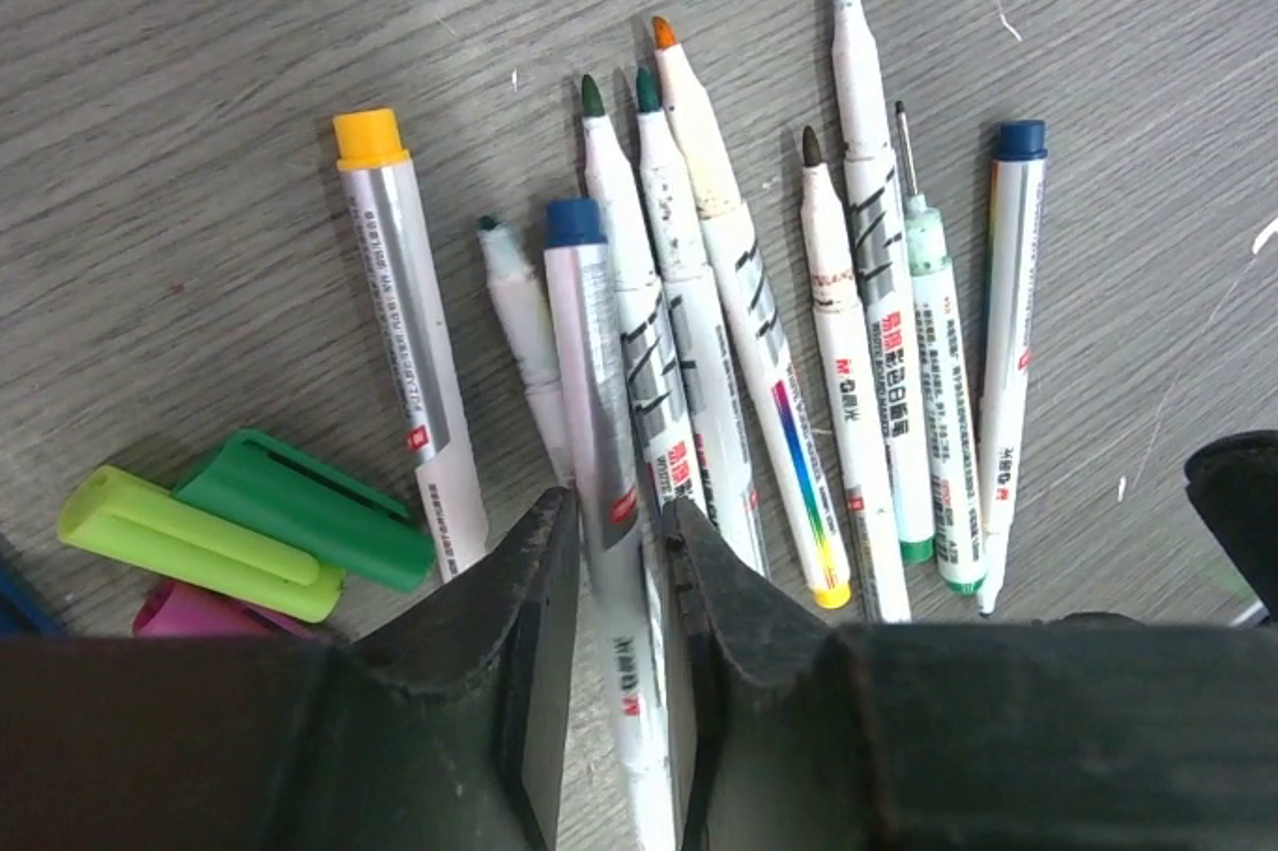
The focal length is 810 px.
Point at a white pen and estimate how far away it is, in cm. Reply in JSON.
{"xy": [515, 290], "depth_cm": 13.6}
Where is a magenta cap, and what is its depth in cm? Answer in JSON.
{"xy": [184, 610], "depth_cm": 12.6}
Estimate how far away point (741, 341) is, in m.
0.156
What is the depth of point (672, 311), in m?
0.148
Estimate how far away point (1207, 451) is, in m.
0.103
